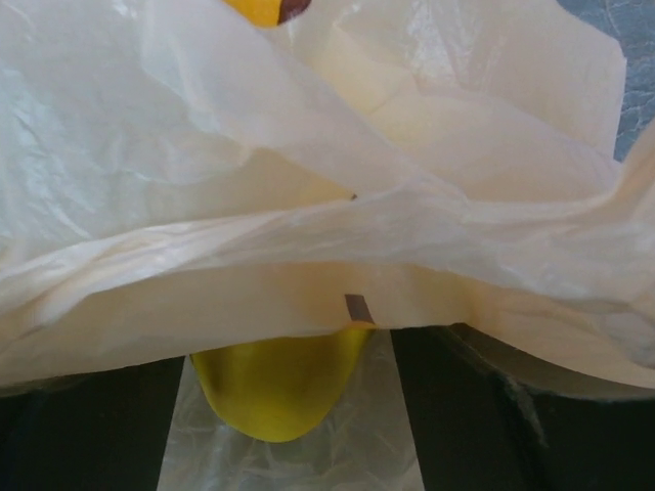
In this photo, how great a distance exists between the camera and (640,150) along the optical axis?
194mm

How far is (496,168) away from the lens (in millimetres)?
174

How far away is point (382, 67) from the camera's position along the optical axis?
0.570 ft

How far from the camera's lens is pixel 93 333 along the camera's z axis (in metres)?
0.10

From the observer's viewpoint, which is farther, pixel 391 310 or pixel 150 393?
pixel 391 310

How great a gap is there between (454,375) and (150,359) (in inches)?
2.82

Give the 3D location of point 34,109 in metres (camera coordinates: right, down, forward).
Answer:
(-0.091, -0.042, 0.129)

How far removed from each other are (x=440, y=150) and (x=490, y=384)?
11.2 cm

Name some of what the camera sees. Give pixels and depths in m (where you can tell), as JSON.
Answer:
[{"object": "yellow fruit", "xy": [281, 394], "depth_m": 0.117}, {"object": "plastic bag", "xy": [271, 205]}]

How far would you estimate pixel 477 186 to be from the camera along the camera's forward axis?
0.17 metres

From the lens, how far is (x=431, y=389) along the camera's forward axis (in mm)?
111

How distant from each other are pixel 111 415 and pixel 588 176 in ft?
0.61

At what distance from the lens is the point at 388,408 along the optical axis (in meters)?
0.16

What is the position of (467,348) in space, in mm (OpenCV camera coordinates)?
(29, 22, 95)

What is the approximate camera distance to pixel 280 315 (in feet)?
0.39

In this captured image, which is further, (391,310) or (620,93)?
(620,93)

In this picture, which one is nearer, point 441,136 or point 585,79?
point 441,136

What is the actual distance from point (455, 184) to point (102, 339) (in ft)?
0.43
